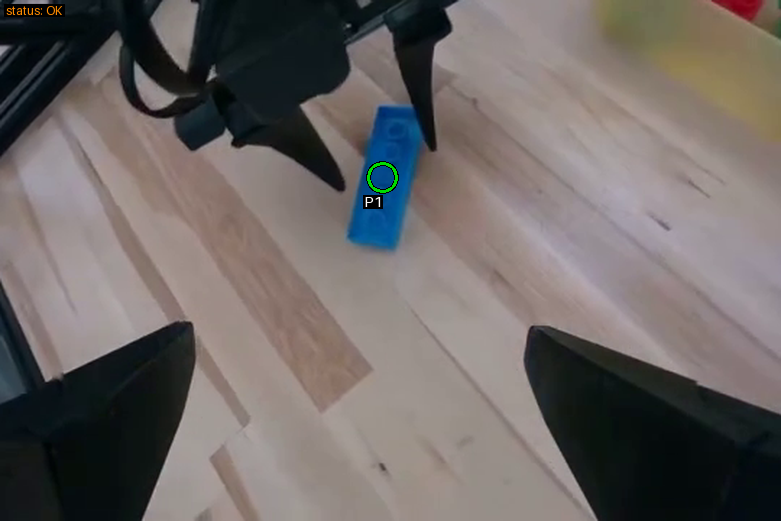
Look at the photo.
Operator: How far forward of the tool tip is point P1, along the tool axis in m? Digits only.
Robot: 0.214
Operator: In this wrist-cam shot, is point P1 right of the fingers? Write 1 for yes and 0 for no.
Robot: 1
